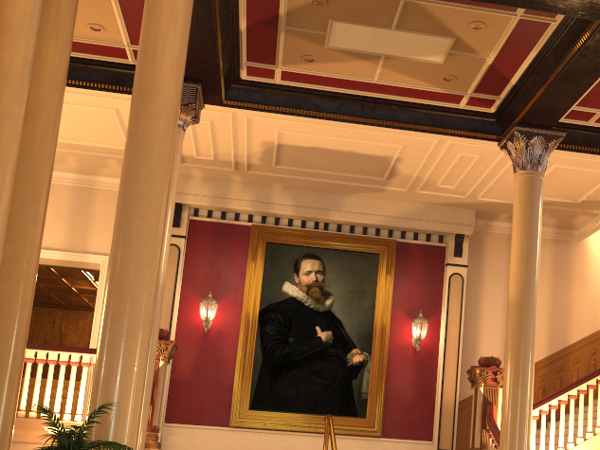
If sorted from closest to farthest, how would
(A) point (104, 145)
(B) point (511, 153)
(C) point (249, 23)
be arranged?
(C) point (249, 23) → (B) point (511, 153) → (A) point (104, 145)

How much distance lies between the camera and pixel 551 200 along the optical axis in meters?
13.5

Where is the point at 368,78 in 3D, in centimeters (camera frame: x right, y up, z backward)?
(79, 167, -973)

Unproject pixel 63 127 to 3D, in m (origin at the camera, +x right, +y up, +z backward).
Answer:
(-3.38, 1.36, -12.63)

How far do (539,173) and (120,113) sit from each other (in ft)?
18.9

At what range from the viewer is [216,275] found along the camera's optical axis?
46.5 ft

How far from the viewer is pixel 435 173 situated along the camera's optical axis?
12865 millimetres

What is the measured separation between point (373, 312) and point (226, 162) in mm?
3558

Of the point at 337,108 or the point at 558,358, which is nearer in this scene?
the point at 337,108

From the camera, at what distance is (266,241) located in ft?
47.1

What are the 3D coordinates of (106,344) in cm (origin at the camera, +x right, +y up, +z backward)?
(-130, -83, -579)

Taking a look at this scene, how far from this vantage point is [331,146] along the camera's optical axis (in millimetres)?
12221

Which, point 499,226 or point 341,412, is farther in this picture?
point 499,226

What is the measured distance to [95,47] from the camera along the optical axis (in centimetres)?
981

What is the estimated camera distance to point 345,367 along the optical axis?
13869 mm

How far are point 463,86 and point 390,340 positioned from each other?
18.6 ft

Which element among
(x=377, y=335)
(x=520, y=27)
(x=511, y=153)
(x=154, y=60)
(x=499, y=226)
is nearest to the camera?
(x=154, y=60)

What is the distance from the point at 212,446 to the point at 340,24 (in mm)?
7586

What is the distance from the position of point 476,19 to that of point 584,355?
832 cm

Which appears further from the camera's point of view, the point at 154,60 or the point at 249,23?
the point at 249,23

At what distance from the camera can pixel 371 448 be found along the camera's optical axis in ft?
44.4

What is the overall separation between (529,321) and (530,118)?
2358 millimetres

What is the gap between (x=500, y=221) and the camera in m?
14.9
